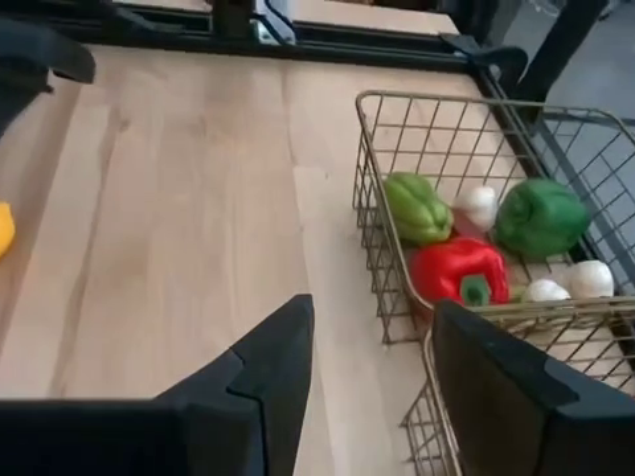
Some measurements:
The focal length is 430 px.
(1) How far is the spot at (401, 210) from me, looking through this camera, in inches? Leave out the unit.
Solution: 14.9
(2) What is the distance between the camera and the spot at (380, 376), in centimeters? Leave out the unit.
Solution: 35.2
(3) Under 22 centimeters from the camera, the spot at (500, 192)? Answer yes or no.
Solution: No.
